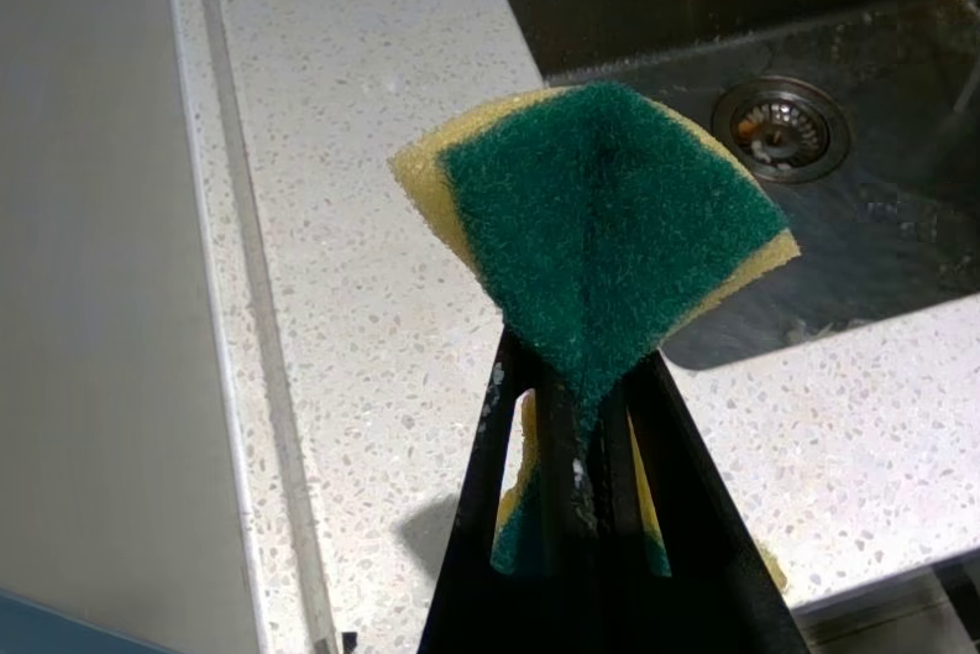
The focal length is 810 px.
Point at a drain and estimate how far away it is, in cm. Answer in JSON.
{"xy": [779, 124], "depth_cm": 70.1}
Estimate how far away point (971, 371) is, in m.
0.320
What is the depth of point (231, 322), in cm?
34.3
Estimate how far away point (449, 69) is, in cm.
42.2
